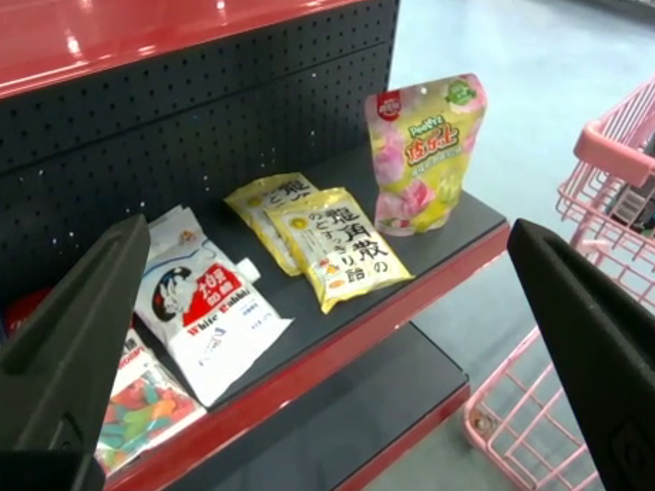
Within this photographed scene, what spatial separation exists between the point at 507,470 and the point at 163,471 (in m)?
0.64

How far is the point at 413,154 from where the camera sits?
0.61m

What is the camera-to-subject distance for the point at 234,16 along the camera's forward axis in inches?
8.96

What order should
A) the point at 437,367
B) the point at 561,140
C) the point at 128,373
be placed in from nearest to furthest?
the point at 128,373
the point at 437,367
the point at 561,140

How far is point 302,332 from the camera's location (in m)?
0.55

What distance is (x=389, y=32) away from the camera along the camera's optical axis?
0.74 metres

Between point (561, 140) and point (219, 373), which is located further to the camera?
point (561, 140)

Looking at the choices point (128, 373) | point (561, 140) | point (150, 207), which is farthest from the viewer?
point (561, 140)

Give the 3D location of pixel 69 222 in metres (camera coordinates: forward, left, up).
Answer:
(0.570, 0.331, 0.029)

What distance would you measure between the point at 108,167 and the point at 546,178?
1.63m

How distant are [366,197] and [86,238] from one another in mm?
409

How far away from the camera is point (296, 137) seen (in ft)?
2.41

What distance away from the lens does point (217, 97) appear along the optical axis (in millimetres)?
612

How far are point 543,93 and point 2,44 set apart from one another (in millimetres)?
2401

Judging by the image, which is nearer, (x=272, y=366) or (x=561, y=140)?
(x=272, y=366)

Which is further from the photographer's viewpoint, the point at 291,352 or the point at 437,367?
the point at 437,367

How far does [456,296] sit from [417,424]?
1.327ft

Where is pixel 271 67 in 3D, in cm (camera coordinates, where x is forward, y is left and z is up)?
(64.0, 7.9, 24.5)

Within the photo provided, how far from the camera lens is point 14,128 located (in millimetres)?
476

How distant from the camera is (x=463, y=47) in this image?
2.62 meters

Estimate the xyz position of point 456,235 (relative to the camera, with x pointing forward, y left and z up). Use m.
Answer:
(0.675, -0.182, 0.013)

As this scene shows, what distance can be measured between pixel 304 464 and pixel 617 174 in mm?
653

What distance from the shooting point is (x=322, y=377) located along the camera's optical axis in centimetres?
55.5
